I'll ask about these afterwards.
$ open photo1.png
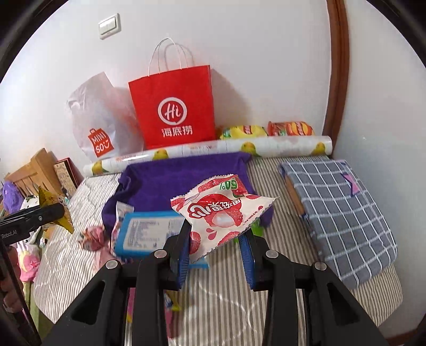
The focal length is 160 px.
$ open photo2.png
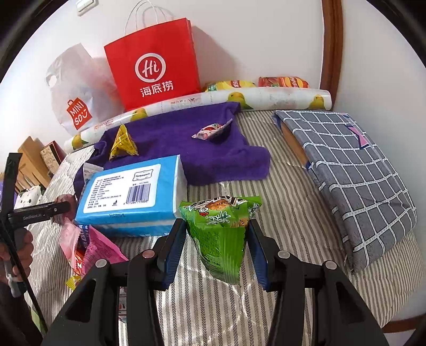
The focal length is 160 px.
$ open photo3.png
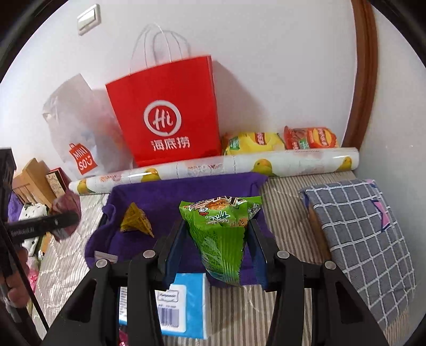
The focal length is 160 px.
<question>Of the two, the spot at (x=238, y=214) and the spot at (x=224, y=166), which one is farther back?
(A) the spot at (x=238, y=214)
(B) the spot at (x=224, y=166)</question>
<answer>(B) the spot at (x=224, y=166)</answer>
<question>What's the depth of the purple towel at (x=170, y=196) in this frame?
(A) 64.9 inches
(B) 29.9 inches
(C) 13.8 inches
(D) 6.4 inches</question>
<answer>(C) 13.8 inches</answer>
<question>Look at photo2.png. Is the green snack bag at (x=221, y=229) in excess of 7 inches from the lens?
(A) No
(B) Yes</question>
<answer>(A) No</answer>
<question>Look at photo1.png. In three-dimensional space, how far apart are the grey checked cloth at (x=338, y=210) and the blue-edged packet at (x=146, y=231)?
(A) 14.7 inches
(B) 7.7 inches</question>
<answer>(A) 14.7 inches</answer>
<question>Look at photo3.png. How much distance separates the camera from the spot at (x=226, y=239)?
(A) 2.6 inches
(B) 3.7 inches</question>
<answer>(B) 3.7 inches</answer>
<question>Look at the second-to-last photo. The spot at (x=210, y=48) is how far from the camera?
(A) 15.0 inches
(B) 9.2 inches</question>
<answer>(A) 15.0 inches</answer>
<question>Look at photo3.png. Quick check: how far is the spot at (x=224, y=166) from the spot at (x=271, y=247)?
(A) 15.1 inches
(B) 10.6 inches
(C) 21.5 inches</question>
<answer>(B) 10.6 inches</answer>
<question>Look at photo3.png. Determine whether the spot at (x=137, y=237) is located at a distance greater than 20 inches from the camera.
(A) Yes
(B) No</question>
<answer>(B) No</answer>
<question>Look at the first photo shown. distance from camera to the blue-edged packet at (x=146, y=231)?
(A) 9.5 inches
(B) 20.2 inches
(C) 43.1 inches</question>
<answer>(A) 9.5 inches</answer>
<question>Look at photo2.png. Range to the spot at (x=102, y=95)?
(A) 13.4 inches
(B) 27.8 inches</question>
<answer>(A) 13.4 inches</answer>
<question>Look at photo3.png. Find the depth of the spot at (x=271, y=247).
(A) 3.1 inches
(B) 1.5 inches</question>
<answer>(A) 3.1 inches</answer>
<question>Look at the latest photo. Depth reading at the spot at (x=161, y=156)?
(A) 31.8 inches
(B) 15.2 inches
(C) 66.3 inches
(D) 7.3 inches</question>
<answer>(B) 15.2 inches</answer>
